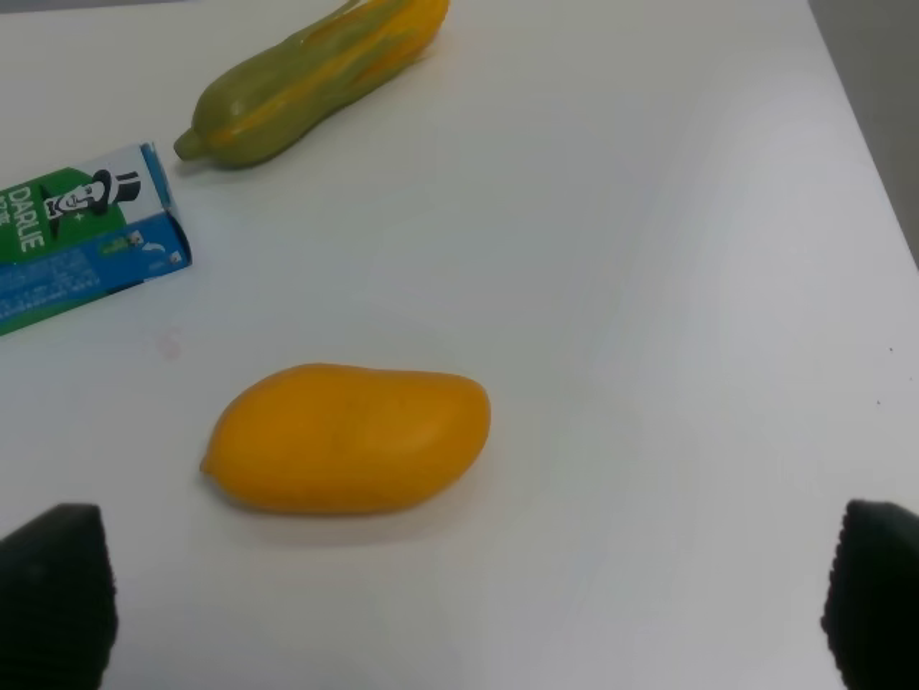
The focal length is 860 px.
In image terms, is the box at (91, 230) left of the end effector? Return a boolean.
true
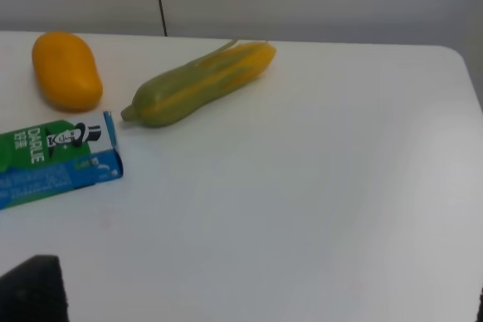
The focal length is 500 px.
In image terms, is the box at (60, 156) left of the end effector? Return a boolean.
true
